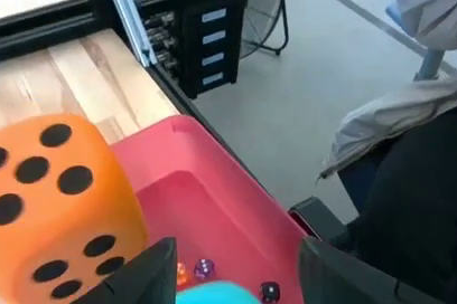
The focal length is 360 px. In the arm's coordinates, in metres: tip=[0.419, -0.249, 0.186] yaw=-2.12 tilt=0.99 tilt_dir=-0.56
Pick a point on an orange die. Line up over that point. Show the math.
Orange die: at (48, 221)
Spot straight below the gripper: (231, 293)
Error right in the image ≈ -0.078 m
Error up in the image ≈ 0.031 m
Image right, in the arm's axes = (cos(yaw), sin(yaw)) = (cos(-2.12), sin(-2.12)) = (-0.522, -0.853)
Image up, in the arm's axes = (-sin(yaw), cos(yaw)) = (0.853, -0.522)
Move = error right × image right + error up × image up = -0.078 × (-0.522, -0.853) + 0.031 × (0.853, -0.522) = (0.067, 0.050) m
Goal = tip + move = (0.419, -0.249) + (0.067, 0.050) = (0.486, -0.199) m
Distance to move = √(0.067² + 0.050²) = 0.084 m
Lined up before moving (within 0.02 m)? 0.084 ≥ 0.02, so no
